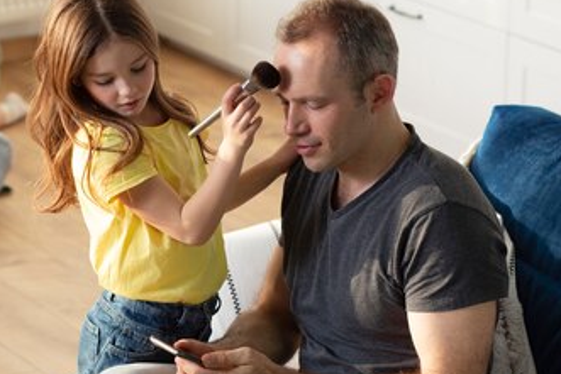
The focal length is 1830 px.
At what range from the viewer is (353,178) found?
2.80m

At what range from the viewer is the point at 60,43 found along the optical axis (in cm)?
283

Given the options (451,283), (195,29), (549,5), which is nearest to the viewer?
(451,283)

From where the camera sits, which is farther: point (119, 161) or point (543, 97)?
point (543, 97)

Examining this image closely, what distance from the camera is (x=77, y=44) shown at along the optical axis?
282 centimetres

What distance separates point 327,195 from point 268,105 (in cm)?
313

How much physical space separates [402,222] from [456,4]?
2.57m

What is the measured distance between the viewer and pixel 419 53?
536 cm

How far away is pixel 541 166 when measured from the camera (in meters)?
2.98

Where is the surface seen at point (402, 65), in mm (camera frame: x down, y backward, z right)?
(-361, -5448, 360)

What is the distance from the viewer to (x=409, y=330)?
8.99ft

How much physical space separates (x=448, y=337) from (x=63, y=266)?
7.26 feet

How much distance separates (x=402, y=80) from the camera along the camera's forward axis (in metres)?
5.45

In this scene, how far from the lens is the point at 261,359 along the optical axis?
264cm

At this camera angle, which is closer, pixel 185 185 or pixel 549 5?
pixel 185 185

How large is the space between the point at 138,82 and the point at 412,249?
52cm

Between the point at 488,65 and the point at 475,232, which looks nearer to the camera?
the point at 475,232

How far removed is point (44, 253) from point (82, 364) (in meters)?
1.73

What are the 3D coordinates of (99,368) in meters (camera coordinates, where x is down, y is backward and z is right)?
(0.30, -2.99, -0.30)

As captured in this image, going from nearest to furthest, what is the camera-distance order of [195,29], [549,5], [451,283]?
[451,283] < [549,5] < [195,29]

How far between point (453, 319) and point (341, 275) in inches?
9.3

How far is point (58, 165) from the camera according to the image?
297cm

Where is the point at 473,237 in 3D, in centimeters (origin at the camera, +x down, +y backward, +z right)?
(7, -265, 28)
